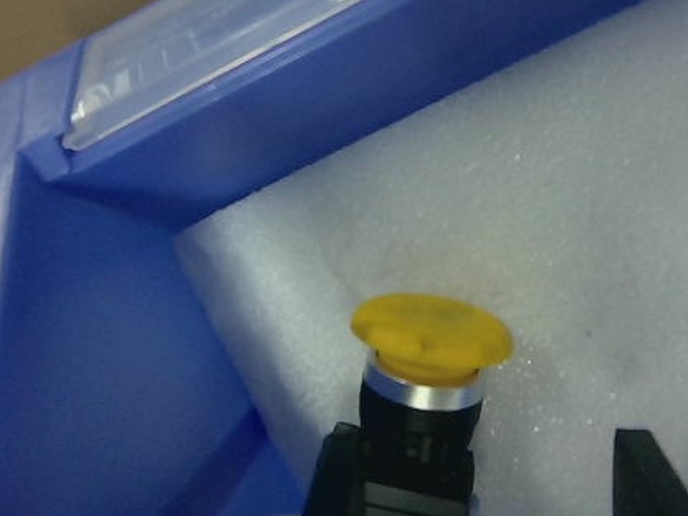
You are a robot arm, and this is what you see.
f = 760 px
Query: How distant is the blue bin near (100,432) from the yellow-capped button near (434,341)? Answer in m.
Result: Close to 0.075 m.
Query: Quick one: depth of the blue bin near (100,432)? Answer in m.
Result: The depth is 0.164 m.
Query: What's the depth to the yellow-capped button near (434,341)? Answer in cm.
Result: 17.5 cm or so.
